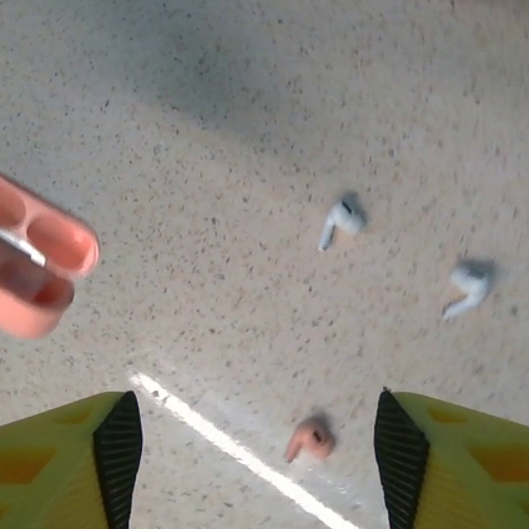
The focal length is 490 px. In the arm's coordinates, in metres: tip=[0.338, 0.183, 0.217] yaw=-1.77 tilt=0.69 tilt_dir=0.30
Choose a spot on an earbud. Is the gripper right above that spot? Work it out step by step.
Earbud: pixel (343, 217)
Going straight down, the gripper lands at: (386, 338)
Error right in the picture: about -0.020 m
Error up in the picture: about 0.070 m
Picture right, in the arm's axes = (cos(yaw), sin(yaw)) = (cos(-1.77), sin(-1.77)) = (-0.198, -0.980)
Picture up, in the arm's axes = (-sin(yaw), cos(yaw)) = (0.980, -0.198)
Move = error right * picture right + error up * picture up = -0.020 * (-0.198, -0.980) + 0.070 * (0.980, -0.198) = (0.073, 0.006) m
Goal = tip + move = (0.338, 0.183) + (0.073, 0.006) = (0.411, 0.189) m
Distance to move = sqrt(0.073^2 + 0.006^2) = 0.073 m
Lined up (within 0.02 m)? 0.073 >= 0.02, so no
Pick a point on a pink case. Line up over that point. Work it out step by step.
Pink case: pixel (25, 298)
Going straight down, the gripper lands at: (386, 338)
Error right in the picture: about -0.109 m
Error up in the picture: about 0.023 m
Picture right, in the arm's axes = (cos(yaw), sin(yaw)) = (cos(-1.77), sin(-1.77)) = (-0.198, -0.980)
Picture up, in the arm's axes = (-sin(yaw), cos(yaw)) = (0.980, -0.198)
Move = error right * picture right + error up * picture up = -0.109 * (-0.198, -0.980) + 0.023 * (0.980, -0.198) = (0.044, 0.102) m
Goal = tip + move = (0.338, 0.183) + (0.044, 0.102) = (0.382, 0.285) m
Distance to move = sqrt(0.044^2 + 0.102^2) = 0.111 m
Lined up to begin with (within 0.02 m)? 0.111 >= 0.02, so no
